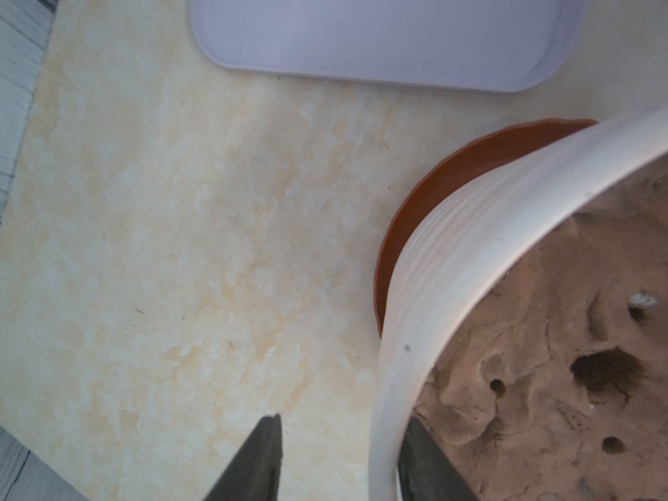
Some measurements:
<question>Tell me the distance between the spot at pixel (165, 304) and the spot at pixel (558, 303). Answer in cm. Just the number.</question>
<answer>30.2</answer>
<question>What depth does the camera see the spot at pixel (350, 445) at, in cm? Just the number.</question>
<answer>26.3</answer>
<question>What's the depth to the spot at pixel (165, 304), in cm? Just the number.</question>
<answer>27.1</answer>
